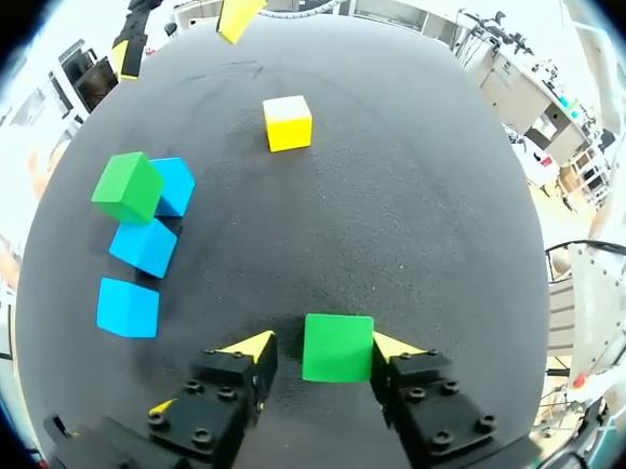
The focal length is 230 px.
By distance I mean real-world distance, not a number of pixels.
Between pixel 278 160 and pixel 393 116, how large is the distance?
0.400ft

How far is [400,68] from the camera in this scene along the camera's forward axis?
0.791 feet

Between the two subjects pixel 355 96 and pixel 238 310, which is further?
pixel 355 96

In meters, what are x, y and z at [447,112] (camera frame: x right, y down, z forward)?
(0.154, -0.146, 0.205)

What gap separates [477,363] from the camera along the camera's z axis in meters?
0.106

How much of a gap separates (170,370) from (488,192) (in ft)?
0.934

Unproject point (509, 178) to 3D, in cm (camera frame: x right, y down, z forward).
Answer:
(21.4, -6.6, 17.5)

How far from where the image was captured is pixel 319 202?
147 mm

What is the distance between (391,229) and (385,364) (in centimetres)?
9.0

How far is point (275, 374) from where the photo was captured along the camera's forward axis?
0.097 m

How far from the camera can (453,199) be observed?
155 mm

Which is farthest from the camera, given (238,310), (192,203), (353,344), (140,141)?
(140,141)

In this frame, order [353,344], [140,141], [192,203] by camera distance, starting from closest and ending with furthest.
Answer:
1. [353,344]
2. [192,203]
3. [140,141]

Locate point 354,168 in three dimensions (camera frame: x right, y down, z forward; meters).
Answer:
(0.030, -0.049, 0.159)

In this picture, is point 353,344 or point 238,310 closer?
point 353,344

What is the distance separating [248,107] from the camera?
0.185 m

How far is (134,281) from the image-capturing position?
0.120m

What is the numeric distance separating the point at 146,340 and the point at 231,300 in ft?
0.229

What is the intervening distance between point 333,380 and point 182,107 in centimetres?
27.3

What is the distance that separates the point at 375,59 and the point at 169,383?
1.349ft

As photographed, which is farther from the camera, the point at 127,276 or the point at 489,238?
the point at 489,238

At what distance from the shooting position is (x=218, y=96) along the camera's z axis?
0.636 ft

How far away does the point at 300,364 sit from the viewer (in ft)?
0.355
